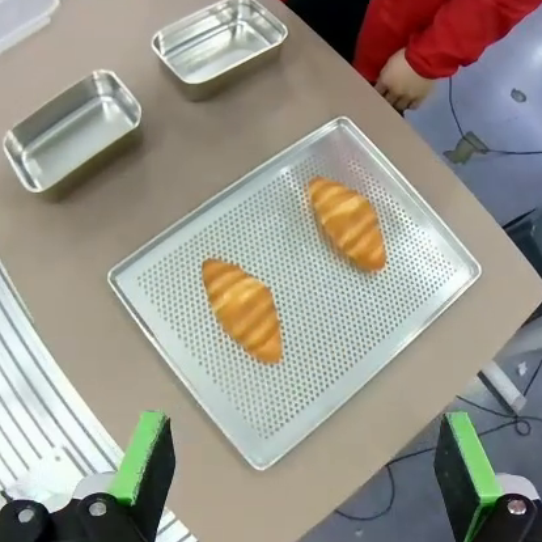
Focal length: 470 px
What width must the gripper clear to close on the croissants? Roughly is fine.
66 mm
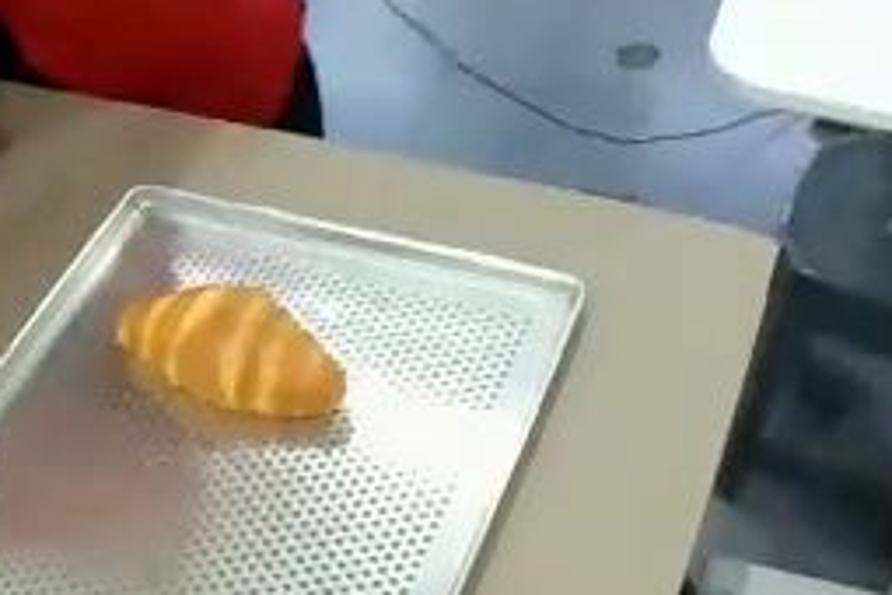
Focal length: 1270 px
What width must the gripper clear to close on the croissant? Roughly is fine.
72 mm
